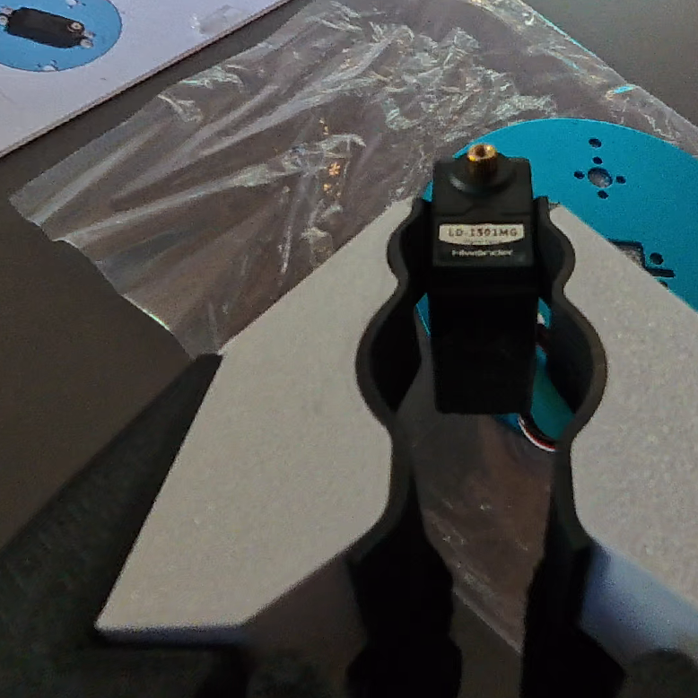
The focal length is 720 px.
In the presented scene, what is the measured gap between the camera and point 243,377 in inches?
3.79

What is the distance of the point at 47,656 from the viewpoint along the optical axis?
0.070 m

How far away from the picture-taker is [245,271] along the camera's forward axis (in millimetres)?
197

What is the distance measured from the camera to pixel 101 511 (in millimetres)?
82

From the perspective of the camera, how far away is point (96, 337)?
188 mm

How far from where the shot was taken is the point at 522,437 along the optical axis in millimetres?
178

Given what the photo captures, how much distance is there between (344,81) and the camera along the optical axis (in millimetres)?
230
